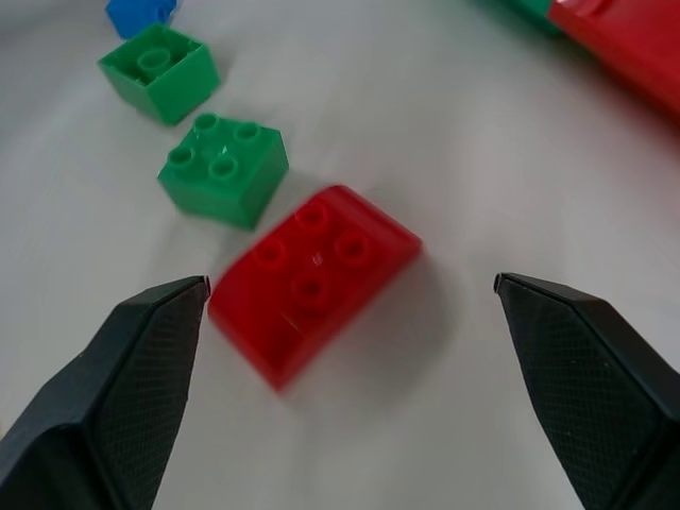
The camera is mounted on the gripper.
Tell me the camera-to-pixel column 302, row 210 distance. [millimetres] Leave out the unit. 129
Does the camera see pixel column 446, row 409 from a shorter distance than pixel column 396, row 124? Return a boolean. true
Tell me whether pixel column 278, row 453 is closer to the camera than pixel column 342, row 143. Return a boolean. true
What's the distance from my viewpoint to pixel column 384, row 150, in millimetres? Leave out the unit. 158
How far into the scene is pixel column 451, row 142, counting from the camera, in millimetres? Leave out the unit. 156
